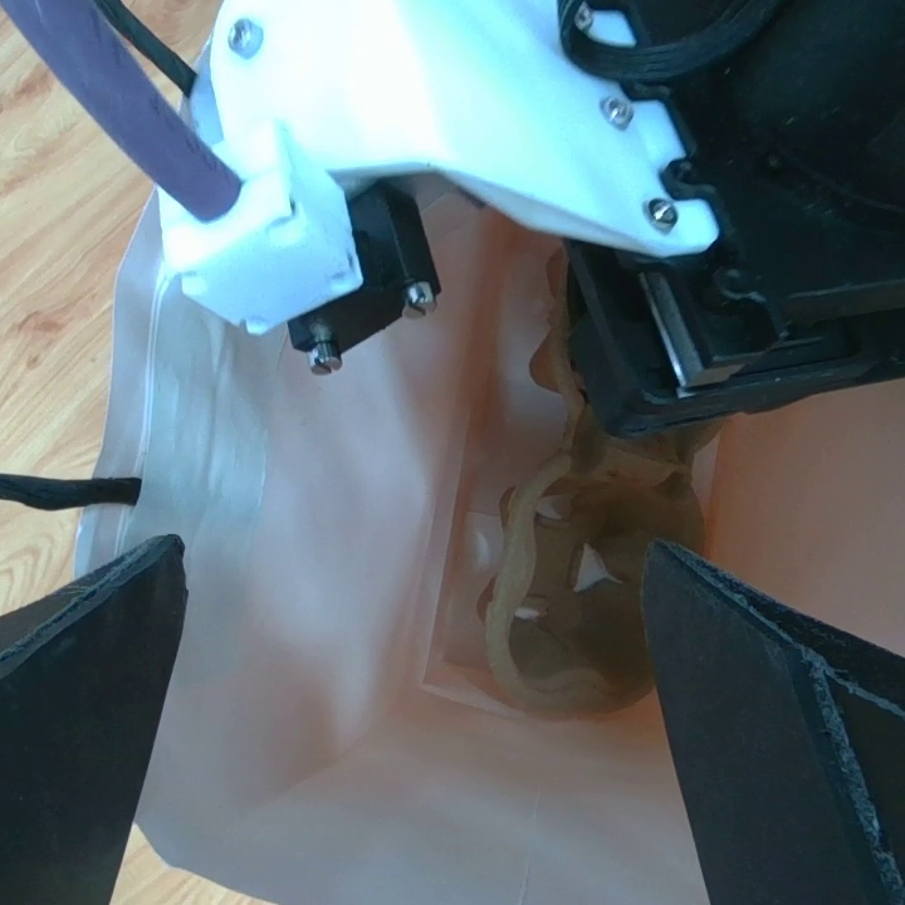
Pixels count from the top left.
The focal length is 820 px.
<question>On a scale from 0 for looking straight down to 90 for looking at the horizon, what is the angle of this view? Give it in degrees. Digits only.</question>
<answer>7</answer>
